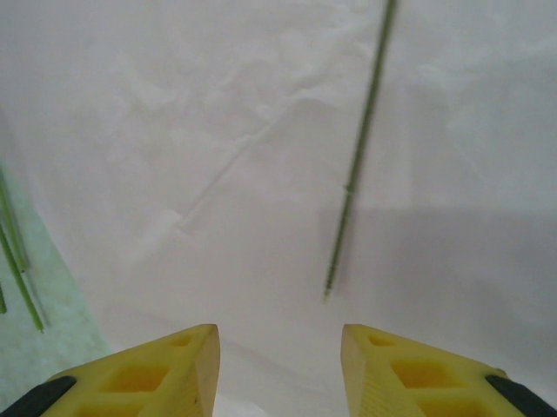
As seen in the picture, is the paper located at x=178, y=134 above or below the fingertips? above
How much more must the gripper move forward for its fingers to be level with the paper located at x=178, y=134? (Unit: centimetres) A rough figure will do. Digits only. 16
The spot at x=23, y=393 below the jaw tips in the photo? yes
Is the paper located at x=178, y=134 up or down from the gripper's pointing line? up
